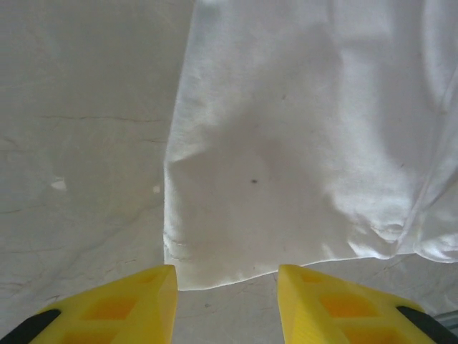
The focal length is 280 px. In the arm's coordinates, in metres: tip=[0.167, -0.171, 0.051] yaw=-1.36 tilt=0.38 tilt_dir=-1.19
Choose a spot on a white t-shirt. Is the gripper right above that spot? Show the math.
White t-shirt: pixel (300, 143)
Spot straight below the gripper: (200, 230)
Gap right in the image ≈ 0.049 m
Gap up in the image ≈ 0.032 m
Image right, in the arm's axes = (cos(yaw), sin(yaw)) = (cos(-1.36), sin(-1.36)) = (0.209, -0.978)
Image up, in the arm's axes = (-sin(yaw), cos(yaw)) = (0.978, 0.209)
Move = gap right × image right + gap up × image up = 0.049 × (0.209, -0.978) + 0.032 × (0.978, 0.209) = (0.042, -0.041) m
New position = tip + move = (0.167, -0.171) + (0.042, -0.041) = (0.209, -0.212) m
Distance to move = √(0.042² + (-0.041)²) = 0.059 m
Lined up (within 0.02 m)? 0.059 ≥ 0.02, so no
